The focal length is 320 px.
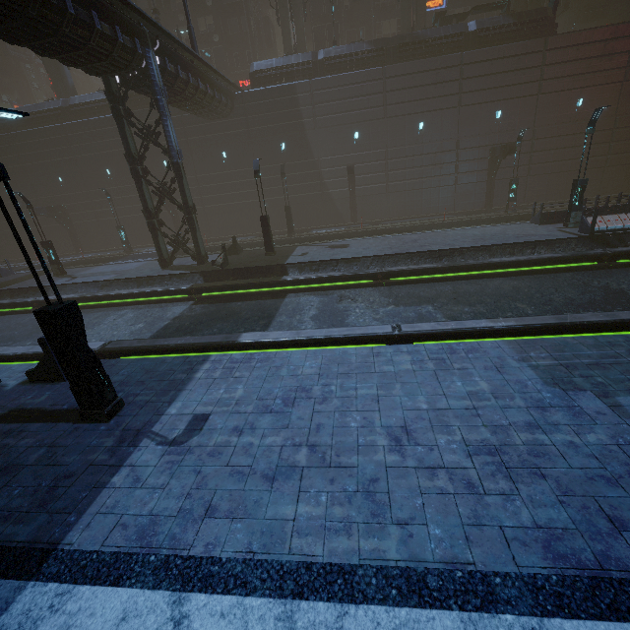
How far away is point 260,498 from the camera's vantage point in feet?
14.6

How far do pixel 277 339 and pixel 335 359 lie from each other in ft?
9.22

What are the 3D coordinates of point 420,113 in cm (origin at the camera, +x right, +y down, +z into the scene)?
(893, -1700, 2659)

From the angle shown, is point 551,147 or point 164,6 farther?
point 164,6

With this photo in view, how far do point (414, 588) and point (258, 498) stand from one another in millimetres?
2199

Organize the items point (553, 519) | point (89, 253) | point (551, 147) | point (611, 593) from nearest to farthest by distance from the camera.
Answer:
point (611, 593), point (553, 519), point (551, 147), point (89, 253)

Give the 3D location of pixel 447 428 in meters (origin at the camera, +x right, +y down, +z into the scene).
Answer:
(2.20, 1.89, 5.23)

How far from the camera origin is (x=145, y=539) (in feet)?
13.5

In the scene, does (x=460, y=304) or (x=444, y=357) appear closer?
(x=444, y=357)

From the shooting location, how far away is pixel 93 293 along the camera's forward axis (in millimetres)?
18078

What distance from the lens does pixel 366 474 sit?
4605mm

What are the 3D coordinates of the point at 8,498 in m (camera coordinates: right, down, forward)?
(-4.85, 2.90, 4.98)

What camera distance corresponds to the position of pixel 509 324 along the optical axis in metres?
8.98

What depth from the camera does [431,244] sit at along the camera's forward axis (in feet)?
58.4

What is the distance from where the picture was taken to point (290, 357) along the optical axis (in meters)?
7.99

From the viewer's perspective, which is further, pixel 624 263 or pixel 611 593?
pixel 624 263

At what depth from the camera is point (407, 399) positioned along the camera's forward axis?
603 centimetres

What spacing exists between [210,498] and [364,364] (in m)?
4.11

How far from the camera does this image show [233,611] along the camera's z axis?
3.29 m

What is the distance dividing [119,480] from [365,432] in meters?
4.06

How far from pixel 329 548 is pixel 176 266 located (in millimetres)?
20312

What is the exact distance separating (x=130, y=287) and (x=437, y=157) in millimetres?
26439

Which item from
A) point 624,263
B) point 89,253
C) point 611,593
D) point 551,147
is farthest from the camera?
point 89,253
